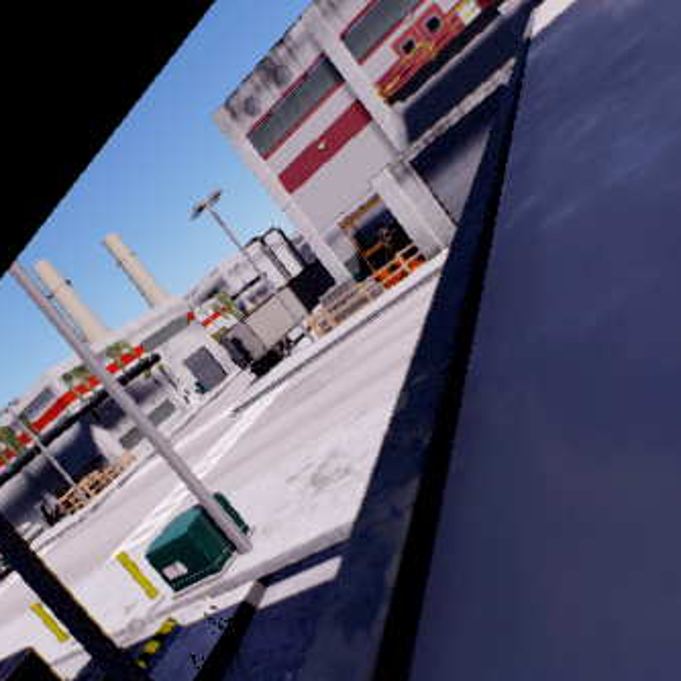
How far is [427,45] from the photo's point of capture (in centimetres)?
3522

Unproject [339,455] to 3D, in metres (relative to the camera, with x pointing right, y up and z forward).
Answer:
(-0.08, -2.37, 13.09)

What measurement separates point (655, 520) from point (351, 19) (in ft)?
139

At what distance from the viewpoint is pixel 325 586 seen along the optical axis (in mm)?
9452

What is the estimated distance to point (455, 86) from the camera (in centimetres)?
3864

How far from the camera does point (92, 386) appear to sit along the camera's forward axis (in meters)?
57.3

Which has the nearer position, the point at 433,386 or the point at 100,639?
the point at 433,386

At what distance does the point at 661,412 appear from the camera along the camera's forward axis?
392 millimetres

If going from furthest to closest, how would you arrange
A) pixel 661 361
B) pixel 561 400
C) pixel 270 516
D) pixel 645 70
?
pixel 270 516 → pixel 645 70 → pixel 561 400 → pixel 661 361

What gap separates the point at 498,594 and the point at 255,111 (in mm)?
44493

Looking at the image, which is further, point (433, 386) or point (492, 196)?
point (492, 196)

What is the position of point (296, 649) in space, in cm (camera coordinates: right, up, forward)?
(-61, -420, 844)

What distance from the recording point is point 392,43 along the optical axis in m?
38.7

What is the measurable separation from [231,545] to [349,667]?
1205 cm

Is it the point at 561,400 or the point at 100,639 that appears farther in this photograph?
the point at 100,639

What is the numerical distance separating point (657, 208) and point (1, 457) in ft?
227

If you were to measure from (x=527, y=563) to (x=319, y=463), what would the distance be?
13452 millimetres

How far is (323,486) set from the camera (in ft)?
39.2

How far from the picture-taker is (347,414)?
17140 millimetres

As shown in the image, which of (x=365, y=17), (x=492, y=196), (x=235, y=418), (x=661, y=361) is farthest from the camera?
(x=365, y=17)

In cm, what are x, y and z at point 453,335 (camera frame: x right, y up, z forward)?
(11, 0, 67)

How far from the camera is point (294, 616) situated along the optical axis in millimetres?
9243

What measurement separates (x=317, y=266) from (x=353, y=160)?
1426cm
